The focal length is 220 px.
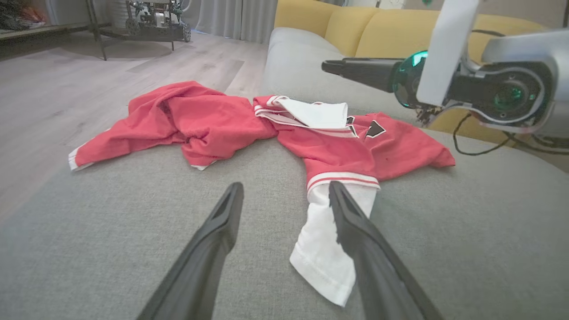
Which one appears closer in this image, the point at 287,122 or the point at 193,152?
the point at 193,152

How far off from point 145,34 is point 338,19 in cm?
180.2

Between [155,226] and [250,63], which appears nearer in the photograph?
[155,226]

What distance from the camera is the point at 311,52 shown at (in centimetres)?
113.6

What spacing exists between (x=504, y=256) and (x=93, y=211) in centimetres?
45.4

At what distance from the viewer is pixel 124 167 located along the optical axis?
0.855 feet

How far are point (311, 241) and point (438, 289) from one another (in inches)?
5.28

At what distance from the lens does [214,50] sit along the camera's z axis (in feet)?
7.131

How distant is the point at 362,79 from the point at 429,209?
0.627 feet

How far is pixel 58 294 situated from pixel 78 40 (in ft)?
8.059

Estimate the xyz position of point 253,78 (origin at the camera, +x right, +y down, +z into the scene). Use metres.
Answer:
(-0.225, -0.572, 1.677)

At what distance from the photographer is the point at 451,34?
0.138 m

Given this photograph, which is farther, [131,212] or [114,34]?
[114,34]

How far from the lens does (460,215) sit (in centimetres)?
27.6

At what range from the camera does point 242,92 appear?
1.424 metres

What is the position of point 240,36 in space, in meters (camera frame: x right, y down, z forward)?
(-0.561, -1.561, 2.882)

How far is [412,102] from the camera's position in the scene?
0.630 feet

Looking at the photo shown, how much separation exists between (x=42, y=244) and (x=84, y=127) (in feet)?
3.142

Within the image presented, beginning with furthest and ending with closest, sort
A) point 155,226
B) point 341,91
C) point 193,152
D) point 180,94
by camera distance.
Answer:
point 341,91, point 180,94, point 193,152, point 155,226

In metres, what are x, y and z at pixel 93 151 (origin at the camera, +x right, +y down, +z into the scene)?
(-0.229, -0.002, 0.256)

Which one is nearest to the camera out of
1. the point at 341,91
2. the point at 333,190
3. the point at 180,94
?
the point at 333,190

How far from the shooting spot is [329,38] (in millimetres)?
2093

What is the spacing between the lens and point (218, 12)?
2727 mm
